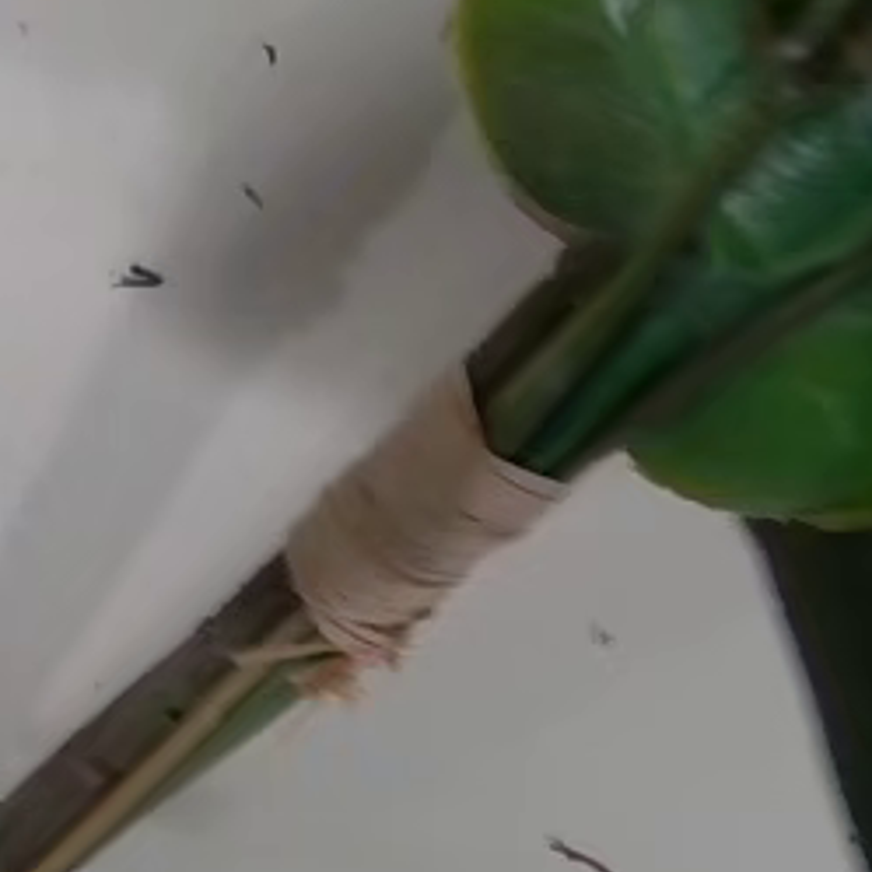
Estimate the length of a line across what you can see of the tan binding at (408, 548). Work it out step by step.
True span ≈ 1.2 cm
Edges: (340, 476), (451, 593)
Span in the image = sqrt((451 - 340)^2 + (593 - 476)^2) = 161 px
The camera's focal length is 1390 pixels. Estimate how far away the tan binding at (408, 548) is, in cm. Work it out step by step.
Distance = focal length * true span / span in the image = 1390 * 1.2 / 161 = 10.4 cm
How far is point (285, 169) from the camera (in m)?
0.128
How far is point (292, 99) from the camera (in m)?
0.125
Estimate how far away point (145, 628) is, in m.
0.155
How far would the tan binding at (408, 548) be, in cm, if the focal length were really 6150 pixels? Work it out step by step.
Distance = focal length * true span / span in the image = 6150 * 1.2 / 161 = 45.8 cm
